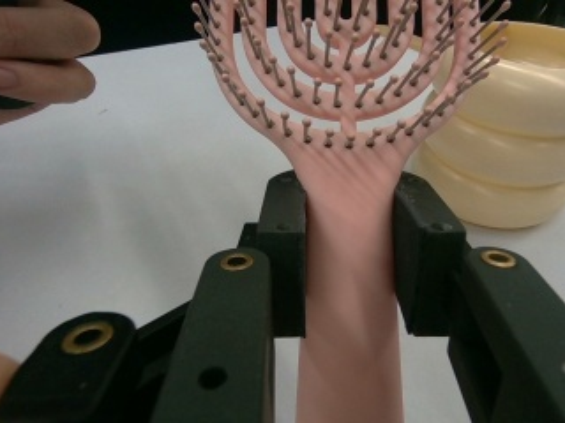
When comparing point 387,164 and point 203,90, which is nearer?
point 387,164

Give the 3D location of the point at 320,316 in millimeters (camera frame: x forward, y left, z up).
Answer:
(91, -9, -25)

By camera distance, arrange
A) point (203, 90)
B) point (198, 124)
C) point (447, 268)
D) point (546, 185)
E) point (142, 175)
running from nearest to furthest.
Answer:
point (447, 268) → point (546, 185) → point (142, 175) → point (198, 124) → point (203, 90)

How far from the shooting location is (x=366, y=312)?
89 millimetres

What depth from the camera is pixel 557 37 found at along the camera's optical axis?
21.4 cm

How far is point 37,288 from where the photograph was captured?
0.700ft

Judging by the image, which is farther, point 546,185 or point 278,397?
point 546,185

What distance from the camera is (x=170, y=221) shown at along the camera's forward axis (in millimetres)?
248

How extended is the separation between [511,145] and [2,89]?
0.231m

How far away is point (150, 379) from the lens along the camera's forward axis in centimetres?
6.4

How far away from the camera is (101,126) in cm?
34.2

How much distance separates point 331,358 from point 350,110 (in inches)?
2.36

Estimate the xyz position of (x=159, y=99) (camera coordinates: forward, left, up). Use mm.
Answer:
(379, 117, 108)

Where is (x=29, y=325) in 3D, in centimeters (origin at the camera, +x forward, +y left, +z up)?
(19.6, 12.2, -5.5)

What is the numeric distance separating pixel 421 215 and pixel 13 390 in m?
0.073

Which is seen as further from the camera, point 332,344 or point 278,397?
point 278,397

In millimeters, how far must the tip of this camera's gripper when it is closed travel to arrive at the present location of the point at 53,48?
142

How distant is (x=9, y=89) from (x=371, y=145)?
153 millimetres

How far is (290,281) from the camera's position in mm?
77

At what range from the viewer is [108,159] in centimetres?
30.3

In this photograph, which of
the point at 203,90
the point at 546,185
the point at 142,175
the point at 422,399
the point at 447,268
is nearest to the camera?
the point at 447,268

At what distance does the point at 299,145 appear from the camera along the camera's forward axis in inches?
3.62

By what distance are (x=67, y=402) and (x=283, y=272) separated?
0.040m

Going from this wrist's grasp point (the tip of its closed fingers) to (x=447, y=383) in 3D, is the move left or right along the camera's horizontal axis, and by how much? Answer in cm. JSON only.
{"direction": "right", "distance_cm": 5.3}

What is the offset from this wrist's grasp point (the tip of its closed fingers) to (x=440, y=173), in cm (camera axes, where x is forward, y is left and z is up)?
(11.5, -7.7, 3.0)

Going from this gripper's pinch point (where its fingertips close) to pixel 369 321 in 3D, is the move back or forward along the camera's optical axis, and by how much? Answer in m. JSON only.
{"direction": "back", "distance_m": 0.022}

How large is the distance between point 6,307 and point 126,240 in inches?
2.53
